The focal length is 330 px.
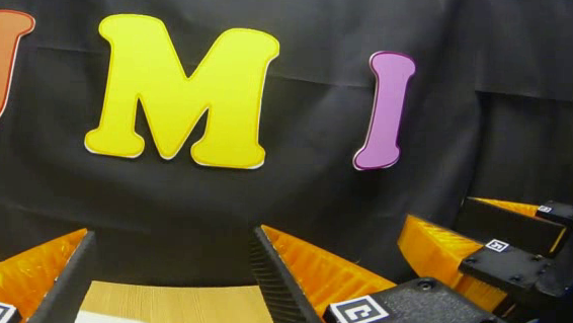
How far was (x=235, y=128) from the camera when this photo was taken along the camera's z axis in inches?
23.10

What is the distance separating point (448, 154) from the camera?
0.831 metres

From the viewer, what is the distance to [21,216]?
17.78 inches

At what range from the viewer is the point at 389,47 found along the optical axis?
714mm

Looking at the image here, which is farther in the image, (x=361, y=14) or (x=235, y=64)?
(x=361, y=14)

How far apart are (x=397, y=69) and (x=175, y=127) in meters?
0.542

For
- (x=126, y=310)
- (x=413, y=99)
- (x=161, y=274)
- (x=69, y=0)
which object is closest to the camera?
(x=69, y=0)

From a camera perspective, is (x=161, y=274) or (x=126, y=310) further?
(x=161, y=274)

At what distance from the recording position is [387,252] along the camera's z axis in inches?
33.39

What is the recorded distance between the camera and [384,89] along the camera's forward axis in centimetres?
73.0

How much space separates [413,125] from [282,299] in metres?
0.784

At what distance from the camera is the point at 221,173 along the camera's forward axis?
59.3cm

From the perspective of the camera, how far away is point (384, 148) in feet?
2.517

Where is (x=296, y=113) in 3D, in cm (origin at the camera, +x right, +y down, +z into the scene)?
(2.1, -10.5, 64.3)

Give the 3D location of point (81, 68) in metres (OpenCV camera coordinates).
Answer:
(-0.344, -0.173, 0.446)

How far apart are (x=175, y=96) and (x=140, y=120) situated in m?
0.079

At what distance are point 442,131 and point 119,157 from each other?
796 mm

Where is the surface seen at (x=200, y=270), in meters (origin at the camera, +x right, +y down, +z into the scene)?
(-0.161, 0.270, 0.643)

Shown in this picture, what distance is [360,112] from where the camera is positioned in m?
0.713

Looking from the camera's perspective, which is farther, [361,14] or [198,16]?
[361,14]

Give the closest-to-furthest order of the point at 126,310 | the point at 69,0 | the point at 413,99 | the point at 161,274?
the point at 69,0 → the point at 126,310 → the point at 161,274 → the point at 413,99

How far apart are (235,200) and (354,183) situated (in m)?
0.295

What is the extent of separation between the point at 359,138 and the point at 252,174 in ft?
0.881
